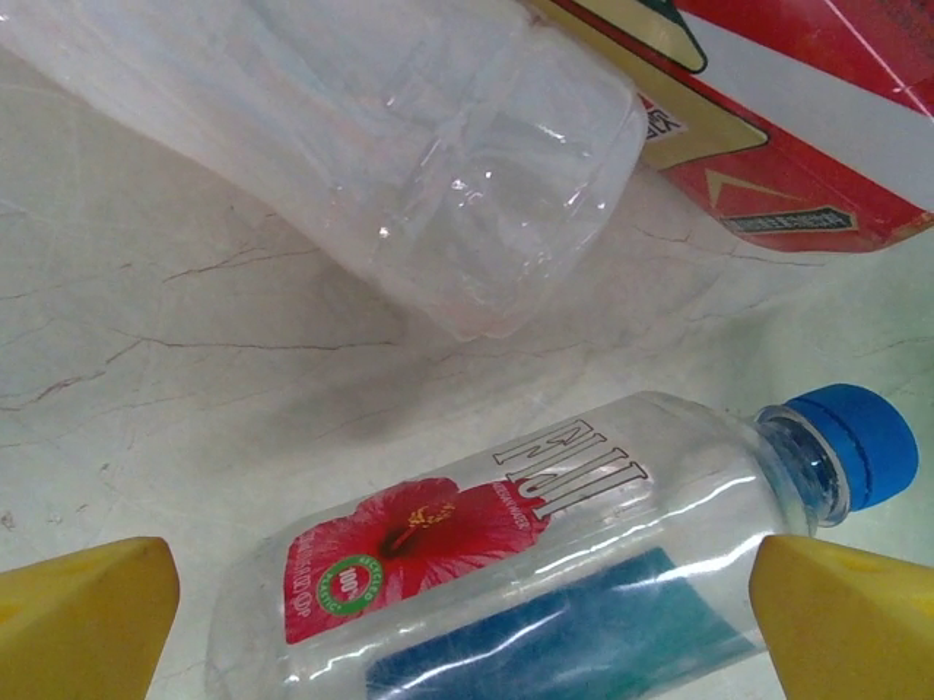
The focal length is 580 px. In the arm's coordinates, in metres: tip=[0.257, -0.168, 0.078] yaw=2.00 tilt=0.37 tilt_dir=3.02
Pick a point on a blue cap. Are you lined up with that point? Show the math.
Blue cap: pixel (861, 445)
Spot straight below the gripper: (438, 509)
Gap right in the image ≈ 0.098 m
Gap up in the image ≈ 0.008 m
Image right, in the arm's axes = (cos(yaw), sin(yaw)) = (cos(2.00), sin(2.00)) = (-0.416, 0.909)
Image up, in the arm's axes = (-sin(yaw), cos(yaw)) = (-0.909, -0.416)
Move = gap right × image right + gap up × image up = 0.098 × (-0.416, 0.909) + 0.008 × (-0.909, -0.416) = (-0.048, 0.086) m
Goal = tip + move = (0.257, -0.168) + (-0.048, 0.086) = (0.209, -0.082) m
Distance to move = √((-0.048)² + 0.086²) = 0.098 m
Lined up (within 0.02 m)? 0.098 ≥ 0.02, so no
